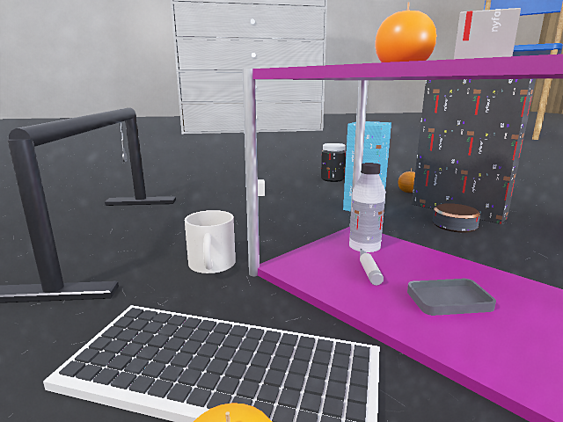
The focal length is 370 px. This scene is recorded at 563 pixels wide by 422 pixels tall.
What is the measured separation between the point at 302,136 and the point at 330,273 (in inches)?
63.18

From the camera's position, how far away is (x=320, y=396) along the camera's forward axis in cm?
32.3

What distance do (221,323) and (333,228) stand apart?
0.381m

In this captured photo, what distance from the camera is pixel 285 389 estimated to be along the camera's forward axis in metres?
0.331

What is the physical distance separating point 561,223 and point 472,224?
0.216 meters

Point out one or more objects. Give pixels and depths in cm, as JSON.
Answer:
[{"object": "keyboard", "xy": [220, 370], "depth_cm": 35.3}, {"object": "box", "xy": [471, 143], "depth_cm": 77.1}, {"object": "marker", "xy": [370, 268], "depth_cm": 52.1}, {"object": "can", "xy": [456, 217], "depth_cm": 71.6}]

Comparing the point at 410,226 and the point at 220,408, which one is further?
the point at 410,226

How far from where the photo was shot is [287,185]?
1.072 meters

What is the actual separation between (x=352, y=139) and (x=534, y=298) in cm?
44.9

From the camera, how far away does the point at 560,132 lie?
2.237 metres

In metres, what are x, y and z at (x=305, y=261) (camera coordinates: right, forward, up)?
(0.038, 0.580, -0.079)

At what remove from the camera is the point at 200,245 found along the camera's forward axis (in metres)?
0.557

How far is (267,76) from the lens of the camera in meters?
0.453

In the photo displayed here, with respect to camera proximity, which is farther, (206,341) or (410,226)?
(410,226)

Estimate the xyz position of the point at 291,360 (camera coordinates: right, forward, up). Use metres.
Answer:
(0.010, 0.371, -0.148)

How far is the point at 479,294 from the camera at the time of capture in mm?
481

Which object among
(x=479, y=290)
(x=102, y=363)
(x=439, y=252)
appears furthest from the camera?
(x=439, y=252)

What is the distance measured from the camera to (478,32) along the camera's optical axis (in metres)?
0.308
